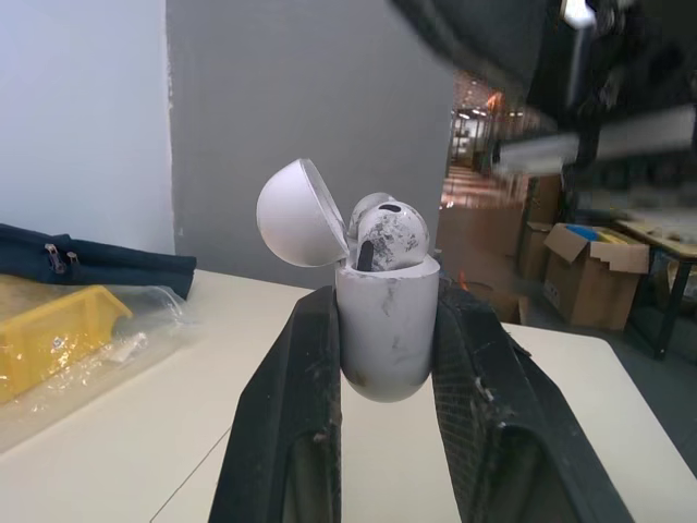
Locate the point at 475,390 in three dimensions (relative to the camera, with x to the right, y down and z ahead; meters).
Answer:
(0.018, 0.019, 0.064)

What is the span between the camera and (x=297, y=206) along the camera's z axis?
0.267 feet

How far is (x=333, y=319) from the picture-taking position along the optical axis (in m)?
0.080

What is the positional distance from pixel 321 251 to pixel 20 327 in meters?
0.414

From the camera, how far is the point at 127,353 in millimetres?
447

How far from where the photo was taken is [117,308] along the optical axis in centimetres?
48.1

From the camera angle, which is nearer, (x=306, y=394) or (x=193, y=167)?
(x=306, y=394)

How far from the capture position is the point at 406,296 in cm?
7.7

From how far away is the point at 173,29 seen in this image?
2.528 feet

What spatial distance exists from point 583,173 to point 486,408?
10.1 cm

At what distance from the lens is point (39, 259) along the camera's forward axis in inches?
19.15

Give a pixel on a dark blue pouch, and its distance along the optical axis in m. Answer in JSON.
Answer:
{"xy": [97, 272], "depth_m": 0.517}

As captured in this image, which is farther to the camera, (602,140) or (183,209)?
(183,209)

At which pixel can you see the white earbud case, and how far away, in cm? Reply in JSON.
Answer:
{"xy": [386, 332], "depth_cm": 7.9}

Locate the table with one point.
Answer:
[120, 447]

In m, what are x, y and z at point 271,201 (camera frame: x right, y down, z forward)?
(-0.016, -0.012, 0.083)

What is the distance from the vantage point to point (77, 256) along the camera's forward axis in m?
0.503

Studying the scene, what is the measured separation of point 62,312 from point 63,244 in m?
0.110

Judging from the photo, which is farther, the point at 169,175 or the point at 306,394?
the point at 169,175

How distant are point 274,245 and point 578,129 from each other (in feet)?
0.327

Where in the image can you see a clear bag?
(54, 338)
